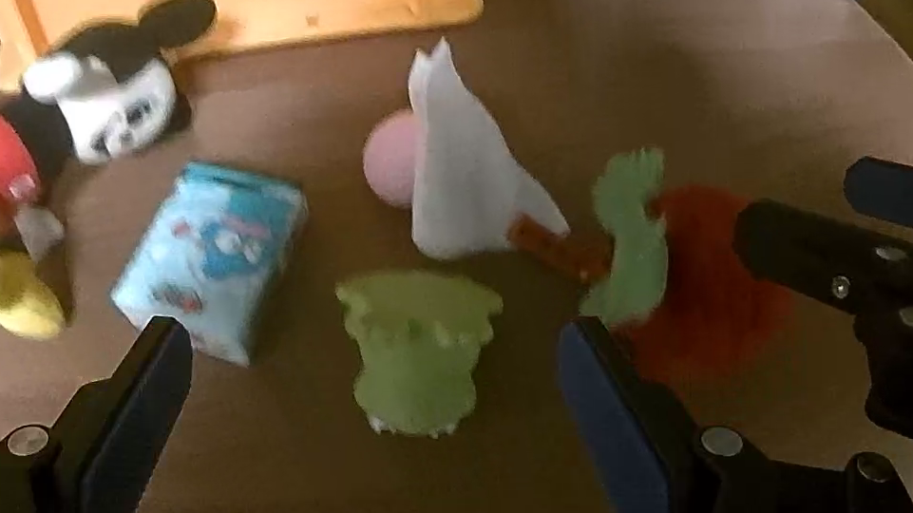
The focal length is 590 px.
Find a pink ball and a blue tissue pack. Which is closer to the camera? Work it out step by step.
Pink ball: at (391, 162), depth ~ 22.4 cm
Blue tissue pack: at (216, 257), depth ~ 19.7 cm
Compare the depths: 19.7 < 22.4
Answer: blue tissue pack
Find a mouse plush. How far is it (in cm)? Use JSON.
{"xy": [30, 172], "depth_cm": 18.9}
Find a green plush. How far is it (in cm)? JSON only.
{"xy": [420, 352], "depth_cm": 17.0}
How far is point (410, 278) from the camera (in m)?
0.197
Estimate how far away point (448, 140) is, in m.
0.212
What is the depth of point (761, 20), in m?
0.353
